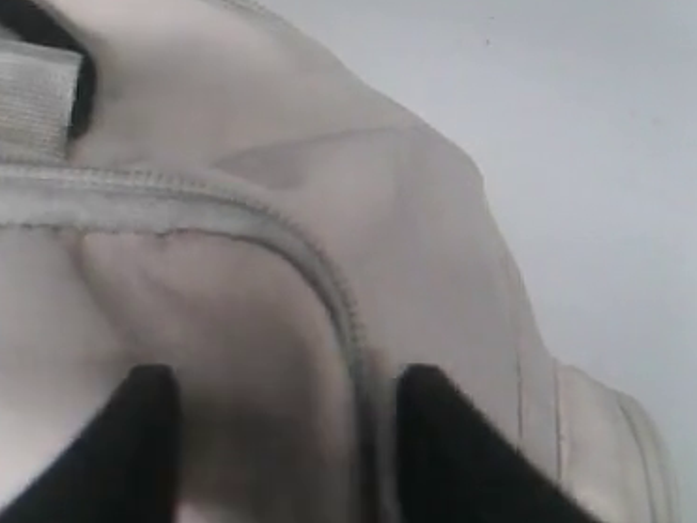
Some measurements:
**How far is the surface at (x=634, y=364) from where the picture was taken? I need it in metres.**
Around 0.35m

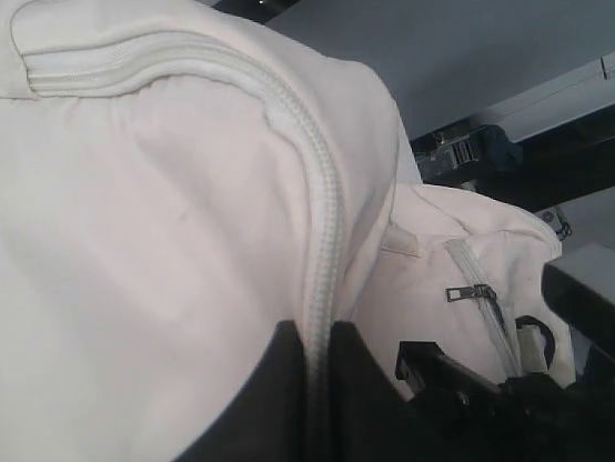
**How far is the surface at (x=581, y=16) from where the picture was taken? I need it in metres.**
Around 2.08m

